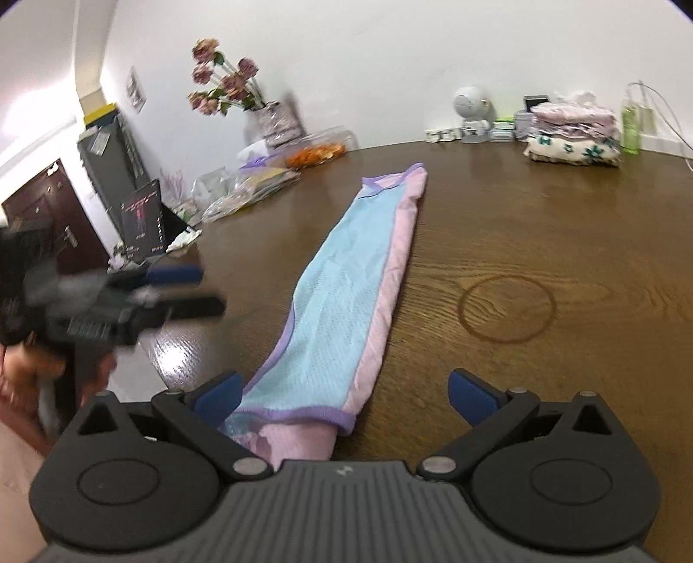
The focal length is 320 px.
The 3D distance between the bench at x=542, y=243 and the garment at x=347, y=286 comes to 196 mm.
The 3D distance between pixel x=267, y=35 and pixel x=421, y=360 comes to 1160 mm.
The 3D distance between pixel x=222, y=134 and pixel x=450, y=265 comes to 1537 mm.
The 3D distance between pixel x=288, y=25 and pixel x=429, y=373 comes to 1091 mm.
Pixel x=429, y=373 sits 206 mm from the camera.
The camera sees the bench at x=542, y=243 at a depth of 271 mm.
